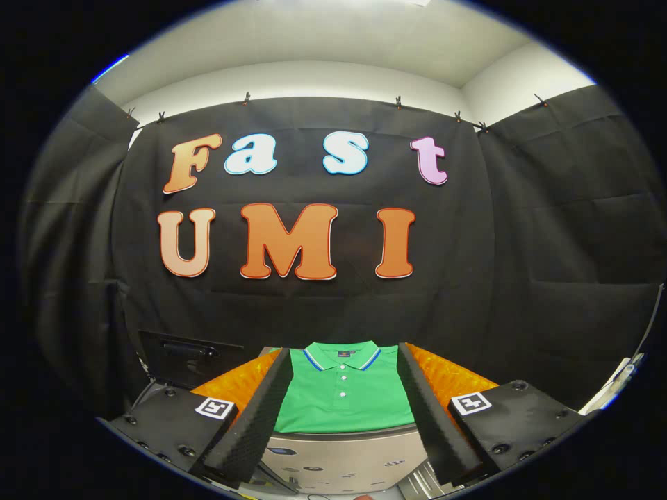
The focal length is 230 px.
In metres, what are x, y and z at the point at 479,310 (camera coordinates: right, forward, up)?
(0.717, 0.915, -0.337)

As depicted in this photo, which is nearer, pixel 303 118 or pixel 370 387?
pixel 370 387

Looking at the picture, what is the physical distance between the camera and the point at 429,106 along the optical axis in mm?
994

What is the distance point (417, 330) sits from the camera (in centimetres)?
93.5

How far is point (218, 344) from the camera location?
0.50m

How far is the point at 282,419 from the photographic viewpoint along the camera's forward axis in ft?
0.89

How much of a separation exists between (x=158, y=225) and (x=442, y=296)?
4.588 feet

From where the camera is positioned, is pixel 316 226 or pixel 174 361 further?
pixel 316 226

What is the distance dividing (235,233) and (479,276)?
1.11 metres

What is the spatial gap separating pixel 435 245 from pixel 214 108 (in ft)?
4.73

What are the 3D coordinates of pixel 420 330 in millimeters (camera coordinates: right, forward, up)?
(401, 936, -424)

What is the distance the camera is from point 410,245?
921 mm

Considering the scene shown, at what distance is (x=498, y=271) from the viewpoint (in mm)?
891

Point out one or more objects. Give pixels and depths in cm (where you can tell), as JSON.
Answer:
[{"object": "folded green polo shirt", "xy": [344, 399], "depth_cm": 32.5}, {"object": "dark booth cloth", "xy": [519, 229], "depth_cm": 79.3}, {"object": "pale ceiling", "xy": [338, 35]}]

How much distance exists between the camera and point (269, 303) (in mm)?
880

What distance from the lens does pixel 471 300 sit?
91.8 cm

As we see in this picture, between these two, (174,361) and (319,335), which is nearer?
(174,361)

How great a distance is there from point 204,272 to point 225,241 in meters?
0.18
